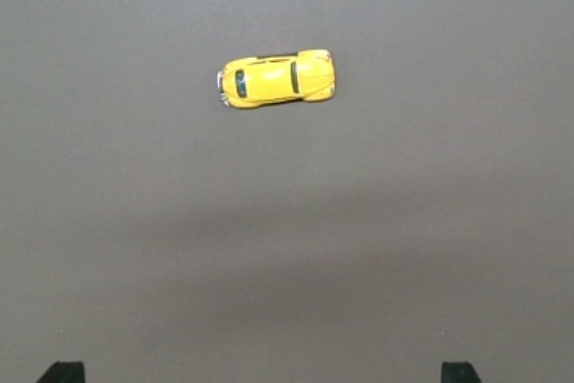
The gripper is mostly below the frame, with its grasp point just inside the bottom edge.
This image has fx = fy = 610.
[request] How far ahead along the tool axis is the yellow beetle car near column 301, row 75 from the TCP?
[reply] 40.4 cm
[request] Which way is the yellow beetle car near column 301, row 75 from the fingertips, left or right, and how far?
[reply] 0.7 cm right
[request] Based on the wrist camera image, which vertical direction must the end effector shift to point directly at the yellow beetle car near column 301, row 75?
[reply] Up
